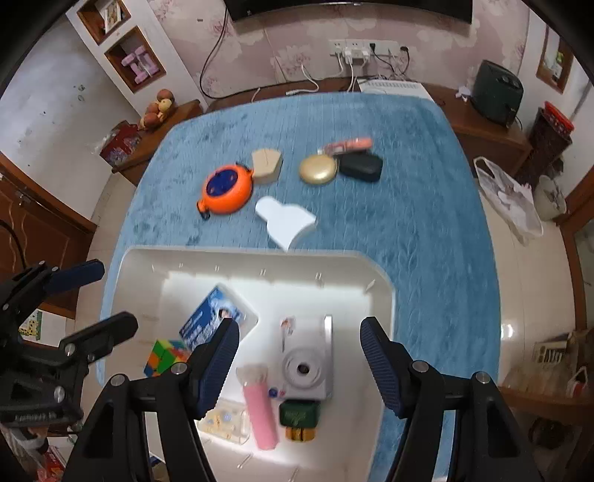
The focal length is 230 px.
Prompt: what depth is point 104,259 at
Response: approx. 1.320 metres

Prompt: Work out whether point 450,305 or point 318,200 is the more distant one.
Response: point 318,200

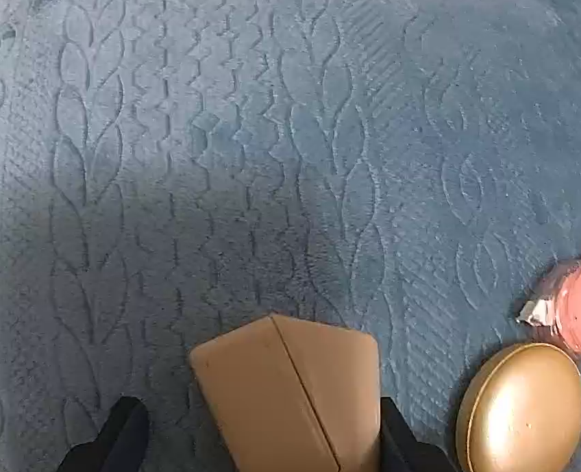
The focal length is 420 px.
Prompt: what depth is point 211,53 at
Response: approx. 0.136 metres

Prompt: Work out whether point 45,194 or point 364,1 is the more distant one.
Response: point 364,1

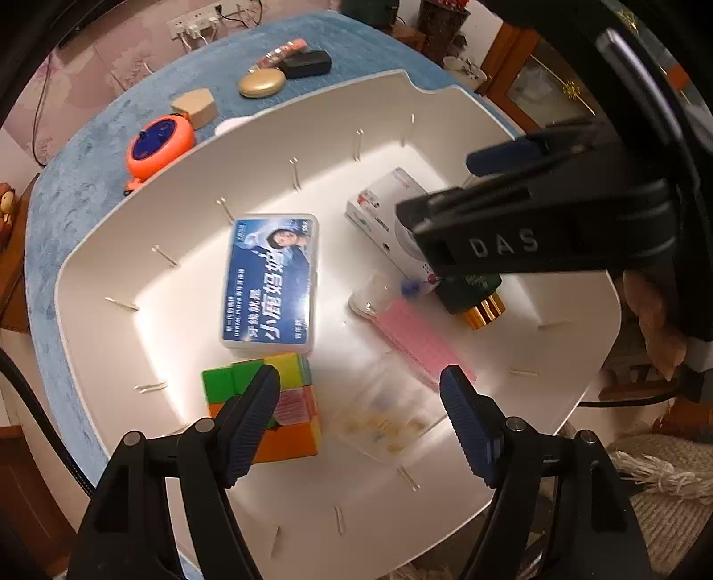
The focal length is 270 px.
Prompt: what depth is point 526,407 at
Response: approx. 0.143 metres

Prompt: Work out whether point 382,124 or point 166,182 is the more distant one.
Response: point 382,124

